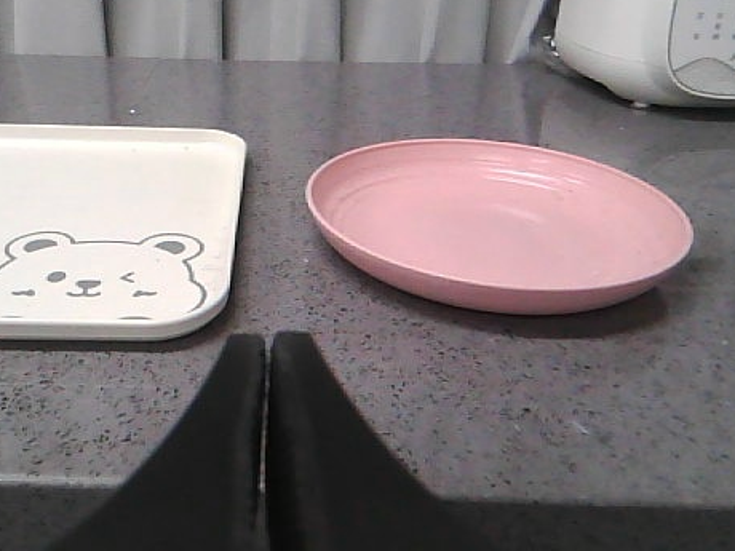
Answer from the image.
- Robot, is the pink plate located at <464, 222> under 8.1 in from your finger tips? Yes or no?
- no
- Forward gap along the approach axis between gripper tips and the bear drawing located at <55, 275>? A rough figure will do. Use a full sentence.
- Along where the gripper points, the separation between its tips and the bear drawing located at <55, 275> is 25 cm.
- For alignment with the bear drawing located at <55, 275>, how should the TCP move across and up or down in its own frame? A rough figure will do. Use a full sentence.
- The alignment correction needed for the bear drawing located at <55, 275> in the tool frame is 10 cm to the left and 11 cm down.
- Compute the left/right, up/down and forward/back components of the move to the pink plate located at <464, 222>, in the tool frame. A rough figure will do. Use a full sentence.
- The fingertips will meet the pink plate located at <464, 222> after a gripper-frame move of 11 cm to the right, 11 cm down and 31 cm forward.
